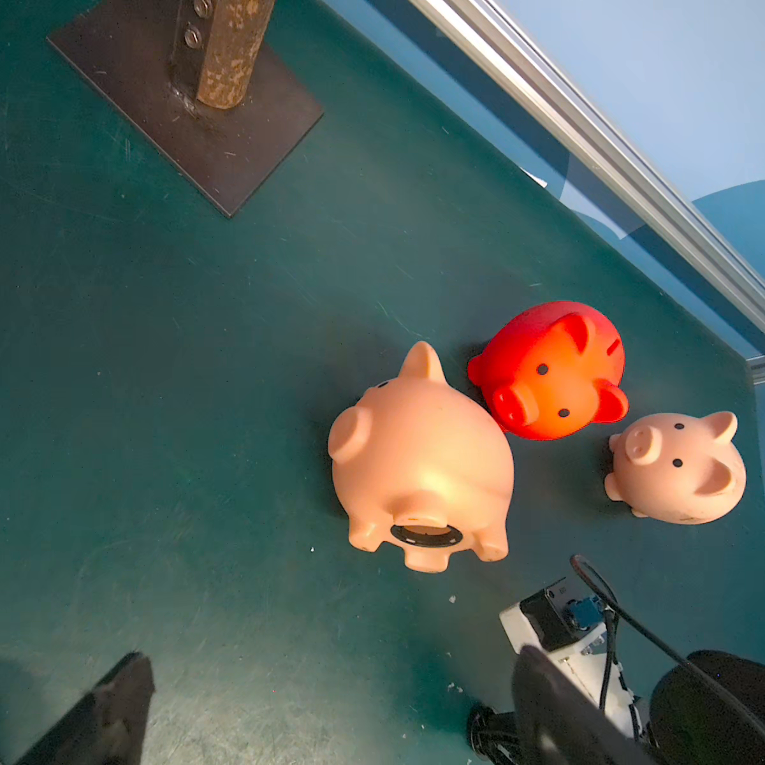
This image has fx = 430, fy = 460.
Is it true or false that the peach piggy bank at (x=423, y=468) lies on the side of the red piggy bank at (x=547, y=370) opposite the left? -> false
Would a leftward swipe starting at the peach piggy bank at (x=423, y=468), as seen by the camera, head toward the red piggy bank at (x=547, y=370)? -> no
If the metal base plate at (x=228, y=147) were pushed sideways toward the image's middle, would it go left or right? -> right
